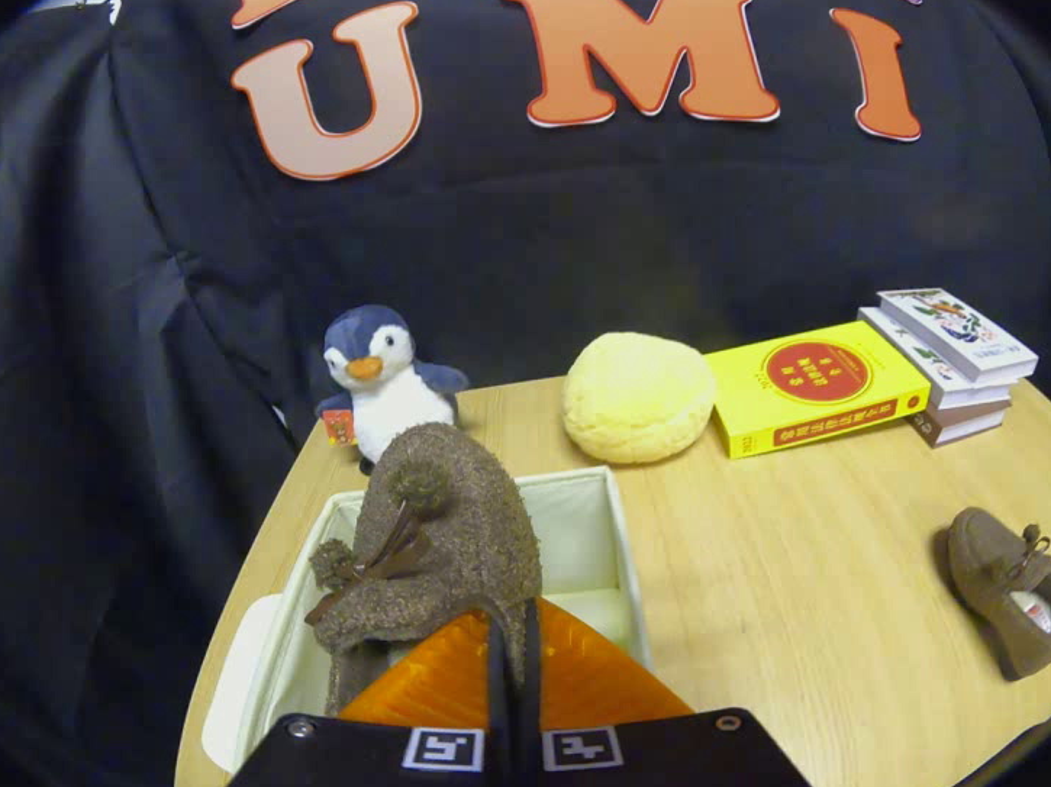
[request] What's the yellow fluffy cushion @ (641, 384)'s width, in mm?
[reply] 160 millimetres
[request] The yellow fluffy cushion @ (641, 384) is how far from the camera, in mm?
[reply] 459 millimetres
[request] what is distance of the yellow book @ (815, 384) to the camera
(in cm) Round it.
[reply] 48 centimetres
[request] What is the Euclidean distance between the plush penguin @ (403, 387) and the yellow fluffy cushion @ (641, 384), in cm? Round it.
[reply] 25 centimetres
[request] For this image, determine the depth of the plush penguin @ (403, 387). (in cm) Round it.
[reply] 51 centimetres
